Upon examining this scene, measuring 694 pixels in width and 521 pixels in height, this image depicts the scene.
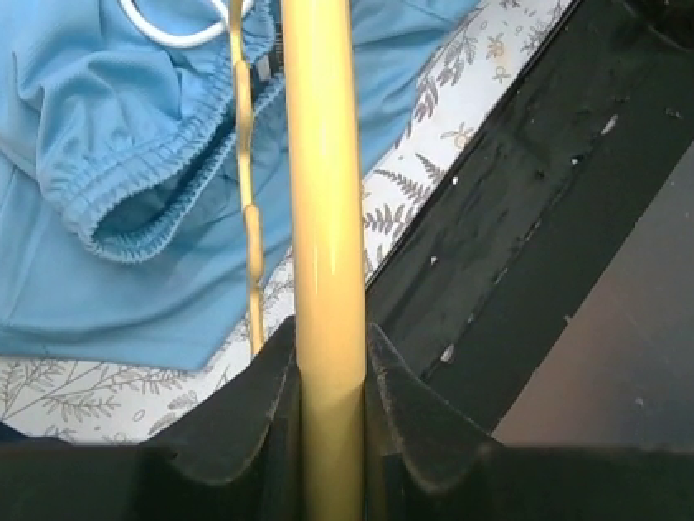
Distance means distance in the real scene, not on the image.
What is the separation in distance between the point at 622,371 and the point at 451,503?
0.430 m

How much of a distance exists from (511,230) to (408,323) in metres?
0.089

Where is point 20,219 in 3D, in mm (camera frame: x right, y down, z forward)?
(-176, -22, 345)

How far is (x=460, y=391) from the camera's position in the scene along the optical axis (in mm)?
408

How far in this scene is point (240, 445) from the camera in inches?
3.03

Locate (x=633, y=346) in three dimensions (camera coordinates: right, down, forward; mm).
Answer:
(190, 57, 431)

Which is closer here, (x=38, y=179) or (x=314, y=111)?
(x=314, y=111)

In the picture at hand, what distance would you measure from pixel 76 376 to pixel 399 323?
0.190 m

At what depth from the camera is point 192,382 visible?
1.237 ft

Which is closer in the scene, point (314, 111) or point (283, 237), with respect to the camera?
point (314, 111)

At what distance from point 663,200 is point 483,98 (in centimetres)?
14.3

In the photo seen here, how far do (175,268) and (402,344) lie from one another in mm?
144

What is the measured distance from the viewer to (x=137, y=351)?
14.39 inches

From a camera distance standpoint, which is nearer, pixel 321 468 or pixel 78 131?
pixel 321 468

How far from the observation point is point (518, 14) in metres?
0.411

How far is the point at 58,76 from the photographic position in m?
0.307

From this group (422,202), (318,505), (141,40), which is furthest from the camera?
(422,202)

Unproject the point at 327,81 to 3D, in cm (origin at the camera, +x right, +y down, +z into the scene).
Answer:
(-0.3, -2.9, 10.6)

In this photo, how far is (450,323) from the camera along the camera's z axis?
406 millimetres

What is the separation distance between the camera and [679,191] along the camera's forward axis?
0.435m

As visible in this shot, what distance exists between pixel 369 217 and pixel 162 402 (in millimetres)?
163

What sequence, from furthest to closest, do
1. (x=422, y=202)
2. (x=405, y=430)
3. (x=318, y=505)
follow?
(x=422, y=202) > (x=318, y=505) > (x=405, y=430)

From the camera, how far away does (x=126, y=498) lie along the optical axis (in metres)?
0.033
